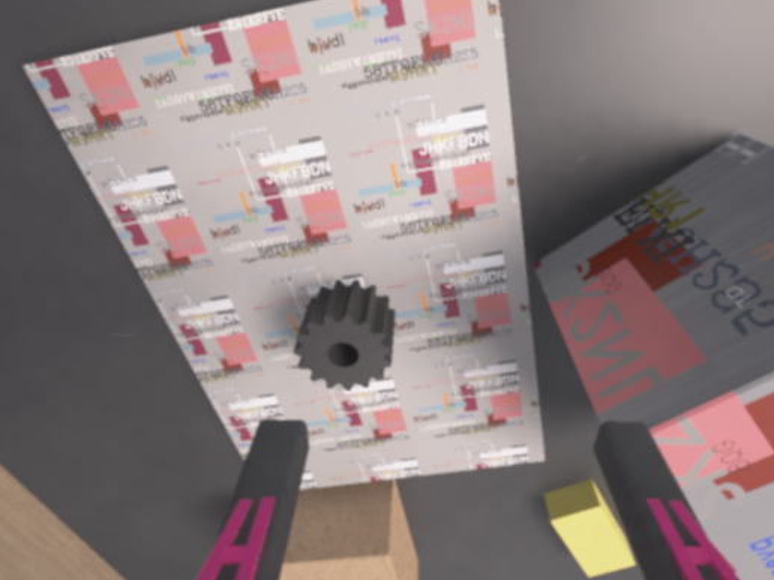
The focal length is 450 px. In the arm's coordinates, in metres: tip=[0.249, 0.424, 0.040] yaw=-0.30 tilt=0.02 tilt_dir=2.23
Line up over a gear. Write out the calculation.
Gear: pixel (347, 327)
Going straight down, the gripper lands at: (439, 243)
Offset right in the image: about -0.032 m
Offset up in the image: about -0.022 m
Image right, in the arm's axes = (cos(yaw), sin(yaw)) = (cos(-0.30), sin(-0.30)) = (0.955, -0.296)
Image up, in the arm's axes = (-sin(yaw), cos(yaw)) = (0.296, 0.955)
Move = offset right * image right + offset up * image up = -0.032 * (0.955, -0.296) + (-0.022) * (0.296, 0.955) = (-0.037, -0.012) m
Target = tip + move = (0.249, 0.424) + (-0.037, -0.012) = (0.212, 0.412) m
Length of the move = sqrt((-0.037)^2 + (-0.012)^2) = 0.039 m
Lined up before the move (within 0.02 m)? 0.039 >= 0.02, so no
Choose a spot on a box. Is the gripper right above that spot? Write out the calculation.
Box: pixel (725, 352)
Going straight down, the gripper lands at: (439, 243)
Offset right in the image: about 0.065 m
Offset up in the image: about 0.009 m, ignoring height (the point only appears below the landing spot because of the viewpoint)
Image right, in the arm's axes = (cos(yaw), sin(yaw)) = (cos(-0.30), sin(-0.30)) = (0.955, -0.296)
Image up, in the arm's axes = (-sin(yaw), cos(yaw)) = (0.296, 0.955)
Move = offset right * image right + offset up * image up = 0.065 * (0.955, -0.296) + 0.009 * (0.296, 0.955) = (0.065, -0.011) m
Target = tip + move = (0.249, 0.424) + (0.065, -0.011) = (0.314, 0.413) m
Length of the move = sqrt(0.065^2 + (-0.011)^2) = 0.066 m
Lined up (within 0.02 m)? 0.066 >= 0.02, so no
